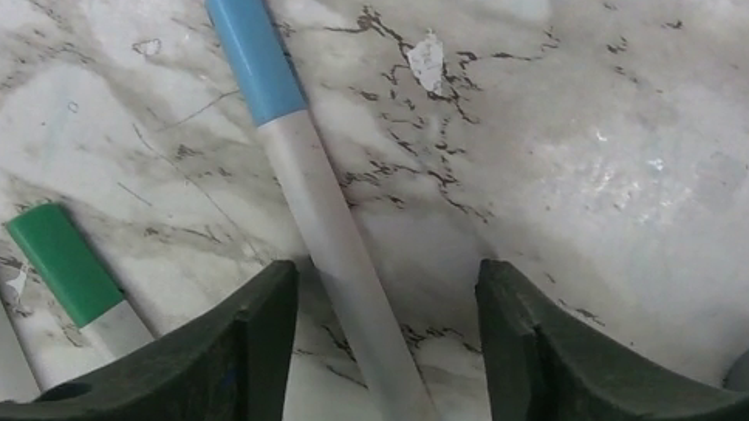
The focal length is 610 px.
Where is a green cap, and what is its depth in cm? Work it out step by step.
Pixel: (44, 231)
Edges: (29, 211), (101, 313)
Size in the image = sqrt((101 - 29)**2 + (313 - 211)**2) = 125 px
Actual size ~ 3.0 cm
Depth = focal length * actual size / size in the image = 610 * 3.0 / 125 = 14.6 cm
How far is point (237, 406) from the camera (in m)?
0.094
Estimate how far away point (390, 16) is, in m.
0.141
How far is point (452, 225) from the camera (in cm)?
15.0
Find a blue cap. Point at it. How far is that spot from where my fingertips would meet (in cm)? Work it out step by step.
Where the fingertips would meet: pixel (388, 271), depth ~ 14.9 cm
Blue cap: pixel (235, 8), depth ~ 13.4 cm
Ahead = object depth - fingertip depth = 13.4 - 14.9 = -1.5 cm
Right of the fingertips ~ -3.3 cm
Down from the fingertips ~ -6.0 cm
Total distance = sqrt(ahead**2 + right**2 + down**2) = sqrt((-1.5)**2 + (-3.3)**2 + (-6.0)**2) = 7.0 cm
